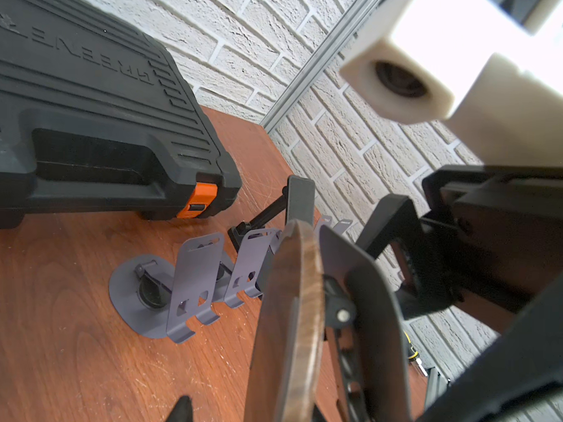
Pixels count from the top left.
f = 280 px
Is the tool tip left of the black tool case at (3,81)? Nope
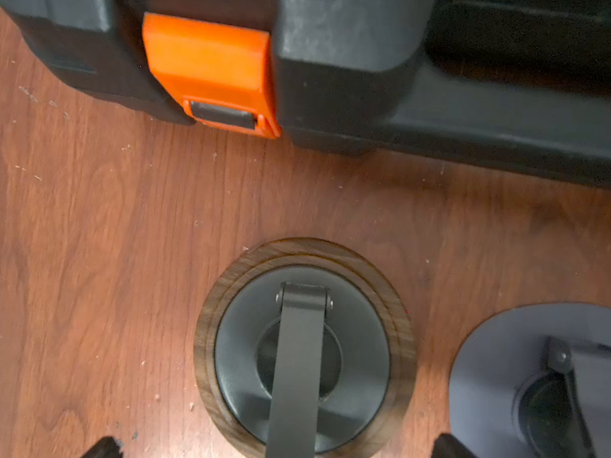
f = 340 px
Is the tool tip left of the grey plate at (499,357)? Yep
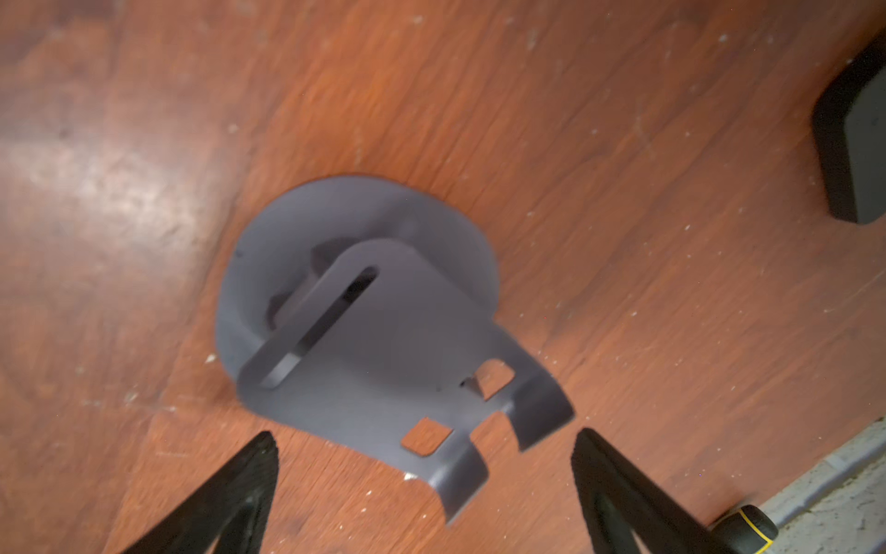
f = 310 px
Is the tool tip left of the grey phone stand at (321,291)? Nope
